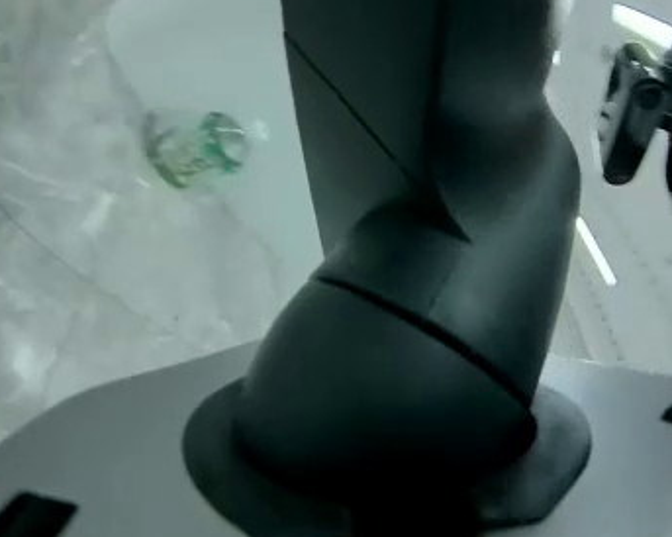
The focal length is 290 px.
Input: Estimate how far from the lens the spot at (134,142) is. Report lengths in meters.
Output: The camera is 0.424 meters from the spot at (134,142).
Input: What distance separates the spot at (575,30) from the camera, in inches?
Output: Roughly 83.1 inches from the viewpoint.
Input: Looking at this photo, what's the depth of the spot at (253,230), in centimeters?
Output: It's 72.0 centimeters away.
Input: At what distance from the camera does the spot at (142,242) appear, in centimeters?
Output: It's about 44.6 centimeters away.
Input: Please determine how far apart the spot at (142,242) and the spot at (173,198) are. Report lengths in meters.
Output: Just about 0.105 meters.
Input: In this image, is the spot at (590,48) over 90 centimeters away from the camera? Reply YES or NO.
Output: YES.
